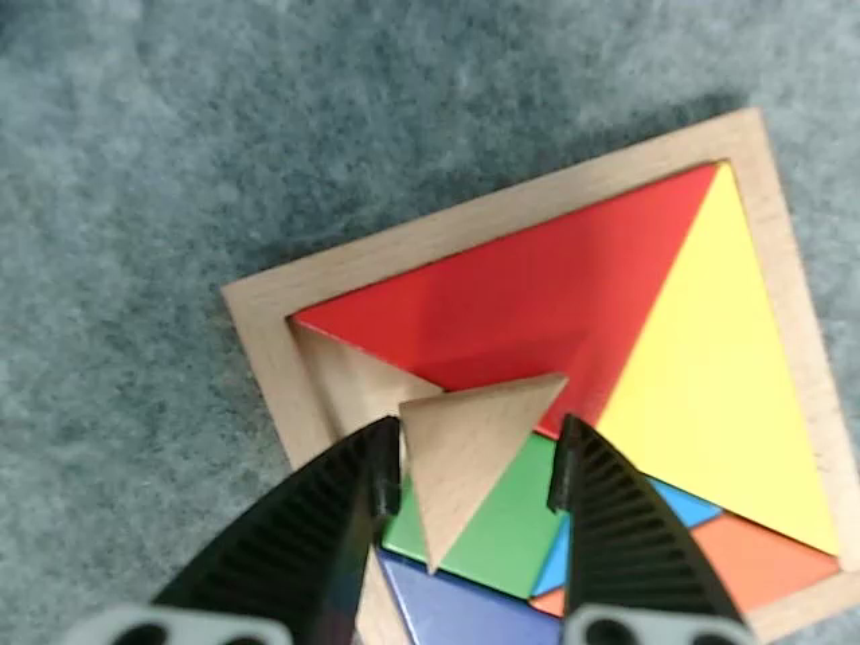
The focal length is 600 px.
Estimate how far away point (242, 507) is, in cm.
13.6
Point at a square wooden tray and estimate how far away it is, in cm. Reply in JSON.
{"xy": [264, 298], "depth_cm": 12.4}
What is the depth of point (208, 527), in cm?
13.6
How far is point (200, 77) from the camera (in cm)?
12.7
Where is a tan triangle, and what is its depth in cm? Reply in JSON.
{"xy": [464, 436], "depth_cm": 11.8}
